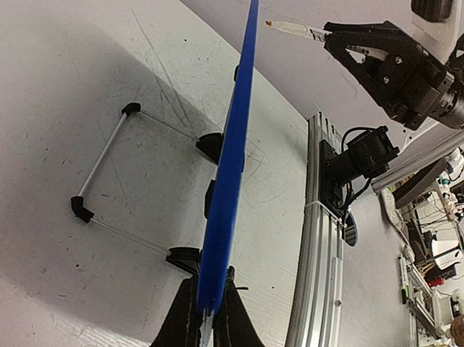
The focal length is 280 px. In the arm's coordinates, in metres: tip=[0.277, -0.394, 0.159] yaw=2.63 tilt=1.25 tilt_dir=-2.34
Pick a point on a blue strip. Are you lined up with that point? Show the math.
Blue strip: pixel (219, 229)
Spot straight below the gripper: (95, 309)
Error right in the image ≈ -0.026 m, after correcting for the viewing angle (in raw pixels, the point is right of the landing spot)
Error up in the image ≈ 0.003 m
Image right, in the arm's axes = (cos(yaw), sin(yaw)) = (cos(2.63), sin(2.63)) = (-0.872, 0.490)
Image up, in the arm's axes = (-sin(yaw), cos(yaw)) = (-0.490, -0.872)
Move = error right × image right + error up × image up = -0.026 × (-0.872, 0.490) + 0.003 × (-0.490, -0.872) = (0.021, -0.015) m
Goal = tip + move = (0.277, -0.394) + (0.021, -0.015) = (0.298, -0.409) m
Distance to move = √(0.021² + (-0.015)²) = 0.026 m
Lined up (within 0.02 m)? 0.026 ≥ 0.02, so no
